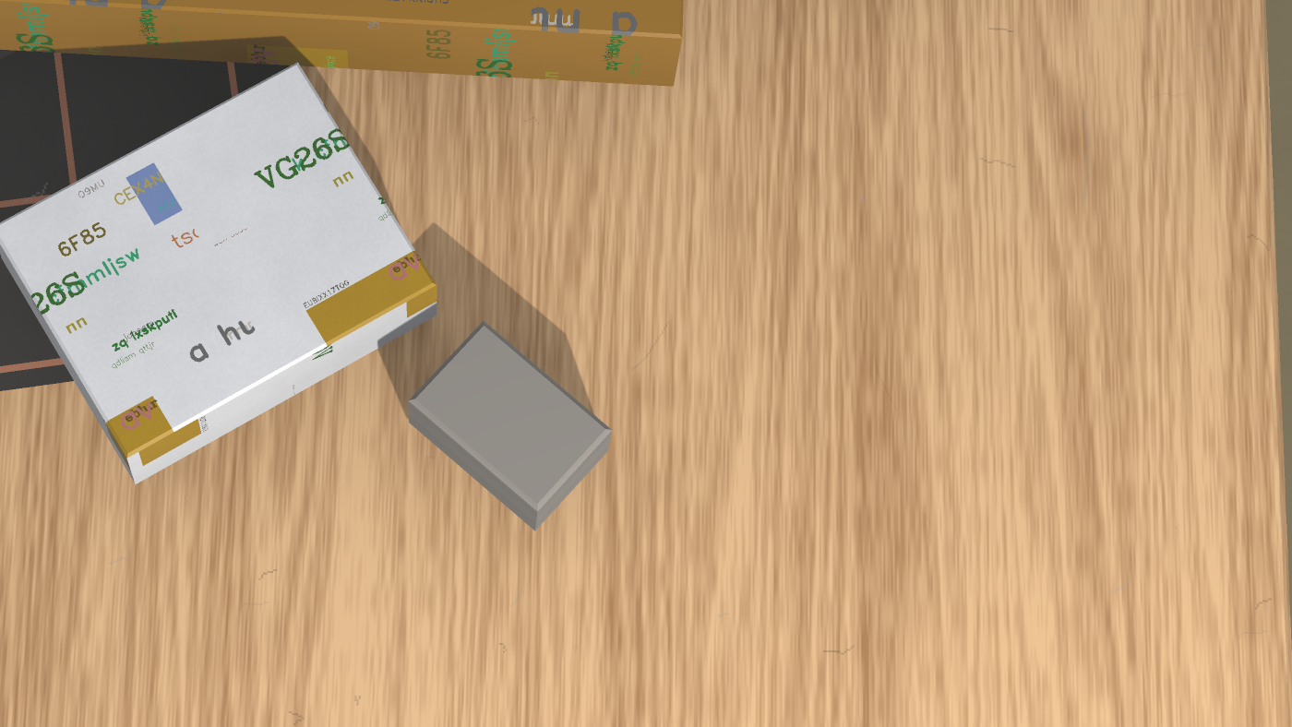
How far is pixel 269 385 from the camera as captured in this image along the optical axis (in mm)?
852

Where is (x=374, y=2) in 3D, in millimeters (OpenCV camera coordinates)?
(-69, -92, 868)

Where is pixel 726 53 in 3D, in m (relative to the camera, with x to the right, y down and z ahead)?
(0.021, -0.082, 0.908)

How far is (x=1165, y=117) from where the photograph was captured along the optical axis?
91.0 centimetres

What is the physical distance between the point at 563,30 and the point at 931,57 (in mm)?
106

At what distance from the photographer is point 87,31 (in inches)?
34.67

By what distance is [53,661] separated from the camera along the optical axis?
0.850 metres

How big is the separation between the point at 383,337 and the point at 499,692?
3.75 inches

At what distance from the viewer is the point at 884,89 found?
0.908 meters

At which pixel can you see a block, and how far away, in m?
[508, 425], 0.851 m

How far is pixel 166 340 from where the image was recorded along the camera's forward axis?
847 mm

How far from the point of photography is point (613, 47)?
87.8 centimetres

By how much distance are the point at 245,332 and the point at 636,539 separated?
0.112 metres

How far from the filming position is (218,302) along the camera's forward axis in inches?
33.50

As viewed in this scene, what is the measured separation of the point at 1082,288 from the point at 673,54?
124 millimetres
